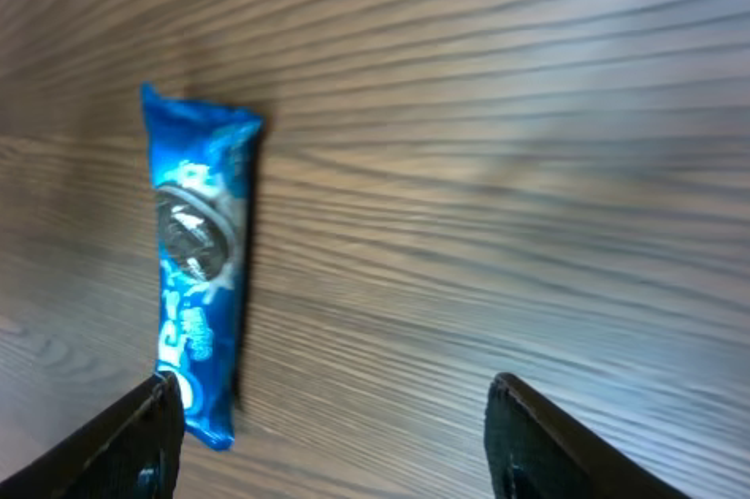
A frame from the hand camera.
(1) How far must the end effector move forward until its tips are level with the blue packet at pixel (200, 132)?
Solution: Approx. 14.8 cm.
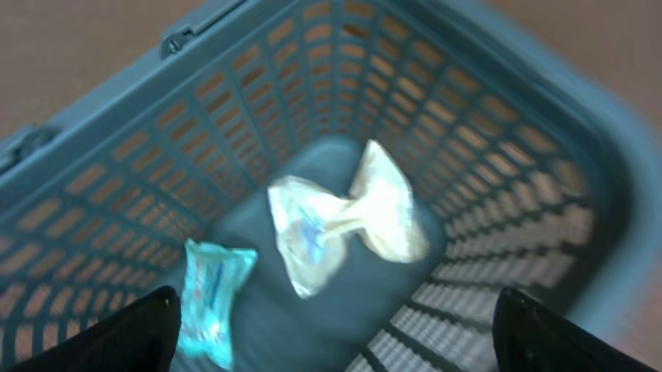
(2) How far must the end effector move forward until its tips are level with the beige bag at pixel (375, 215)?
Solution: Approx. 26.0 cm.
